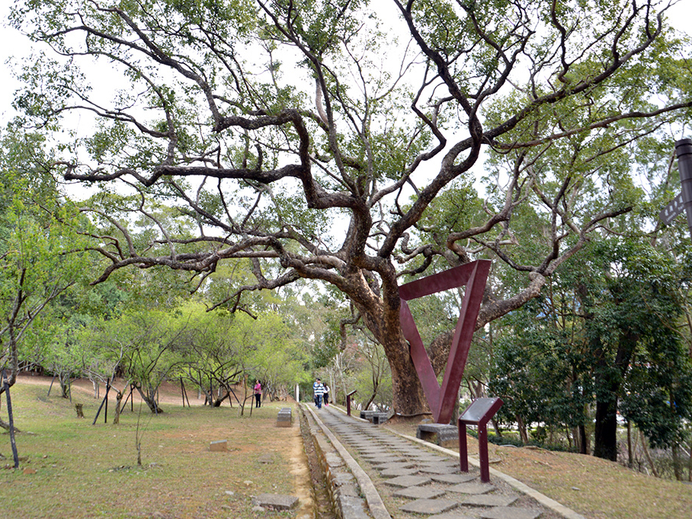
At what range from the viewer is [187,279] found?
13.8 metres

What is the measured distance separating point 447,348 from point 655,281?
5406 mm

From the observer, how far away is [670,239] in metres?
14.5

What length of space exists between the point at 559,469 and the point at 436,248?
258 inches

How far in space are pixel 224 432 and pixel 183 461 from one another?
555cm

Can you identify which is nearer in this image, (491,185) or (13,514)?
(13,514)

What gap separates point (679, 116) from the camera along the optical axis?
1015 cm

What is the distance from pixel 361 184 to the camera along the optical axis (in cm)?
1077

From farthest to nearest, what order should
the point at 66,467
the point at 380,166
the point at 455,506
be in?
the point at 380,166
the point at 66,467
the point at 455,506

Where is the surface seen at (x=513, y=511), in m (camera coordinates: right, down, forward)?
(1.50, 2.26, 4.16)

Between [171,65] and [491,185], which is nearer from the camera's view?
[171,65]

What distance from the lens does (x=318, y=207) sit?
8.59m

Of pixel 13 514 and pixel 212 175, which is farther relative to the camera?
pixel 212 175

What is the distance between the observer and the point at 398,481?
18.1 ft

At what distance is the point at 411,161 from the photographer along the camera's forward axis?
38.6 feet

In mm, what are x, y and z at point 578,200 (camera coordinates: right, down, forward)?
(7397, -1900, 14878)

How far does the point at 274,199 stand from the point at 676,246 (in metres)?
10.3

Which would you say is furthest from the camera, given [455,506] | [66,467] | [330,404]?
[330,404]

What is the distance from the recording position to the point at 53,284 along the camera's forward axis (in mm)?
7641

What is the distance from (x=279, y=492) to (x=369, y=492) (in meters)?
2.06

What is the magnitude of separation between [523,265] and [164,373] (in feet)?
47.1

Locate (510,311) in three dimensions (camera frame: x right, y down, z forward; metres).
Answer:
(4.69, 1.48, 13.22)

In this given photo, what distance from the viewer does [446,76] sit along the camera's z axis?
295 inches
